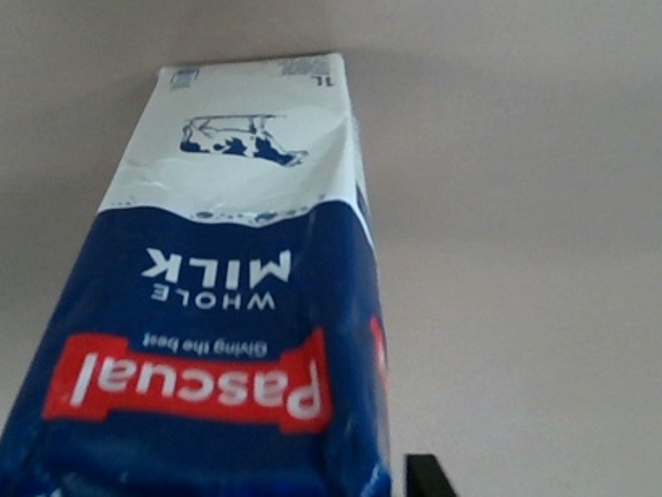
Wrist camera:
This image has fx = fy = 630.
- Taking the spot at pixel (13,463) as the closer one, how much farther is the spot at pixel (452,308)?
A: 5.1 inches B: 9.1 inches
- B: 9.1 inches
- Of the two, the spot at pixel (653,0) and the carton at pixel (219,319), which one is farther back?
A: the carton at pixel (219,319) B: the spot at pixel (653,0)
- B: the spot at pixel (653,0)
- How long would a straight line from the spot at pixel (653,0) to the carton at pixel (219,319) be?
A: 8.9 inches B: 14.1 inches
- A: 8.9 inches
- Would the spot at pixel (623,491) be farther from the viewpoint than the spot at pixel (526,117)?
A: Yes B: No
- A: Yes
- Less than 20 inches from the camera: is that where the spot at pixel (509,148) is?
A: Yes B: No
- A: Yes
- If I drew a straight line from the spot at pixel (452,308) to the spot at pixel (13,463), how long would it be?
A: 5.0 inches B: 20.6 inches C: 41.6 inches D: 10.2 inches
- D: 10.2 inches
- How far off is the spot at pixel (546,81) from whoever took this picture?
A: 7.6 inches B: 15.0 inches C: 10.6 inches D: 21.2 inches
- C: 10.6 inches
